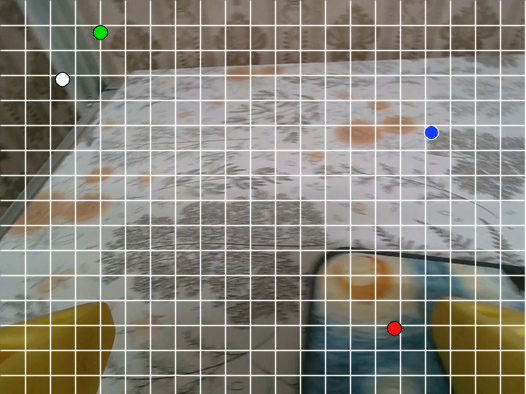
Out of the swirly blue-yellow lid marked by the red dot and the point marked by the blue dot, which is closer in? swirly blue-yellow lid marked by the red dot
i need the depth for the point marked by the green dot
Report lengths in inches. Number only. 16.2
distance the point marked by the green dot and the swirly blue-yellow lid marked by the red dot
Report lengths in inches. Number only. 18.8
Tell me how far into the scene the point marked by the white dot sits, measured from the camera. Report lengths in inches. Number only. 16.3
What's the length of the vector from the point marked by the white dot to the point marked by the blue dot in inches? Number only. 17.6
